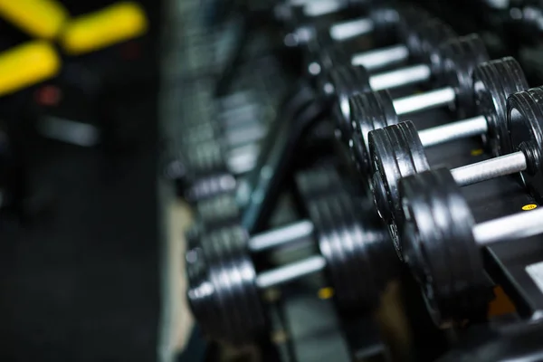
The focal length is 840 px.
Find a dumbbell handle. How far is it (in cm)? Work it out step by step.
Pixel: (490, 168)
Edges: (454, 177), (525, 159)
Size in the image = √((525 − 454)² + (177 − 159)²) = 73 px
True size ≈ 9.3 cm
Distance from the camera = focal length × true size / size in the image = 840 × 9.3 / 73 = 107.0 cm
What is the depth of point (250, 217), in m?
1.666
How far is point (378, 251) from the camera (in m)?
1.345
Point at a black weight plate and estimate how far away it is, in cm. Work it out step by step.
Pixel: (442, 246)
Edges: (423, 172), (460, 320)
Size in the image = √((460 − 423)² + (320 − 172)²) = 153 px
True size ≈ 17.7 cm
Distance from the camera = focal length × true size / size in the image = 840 × 17.7 / 153 = 97.2 cm
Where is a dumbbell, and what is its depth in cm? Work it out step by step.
Pixel: (243, 286)
Edges: (187, 297), (388, 237)
Size in the image = √((388 − 187)² + (297 − 237)²) = 210 px
True size ≈ 34.0 cm
Distance from the camera = focal length × true size / size in the image = 840 × 34.0 / 210 = 136.0 cm
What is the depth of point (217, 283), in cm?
135.7
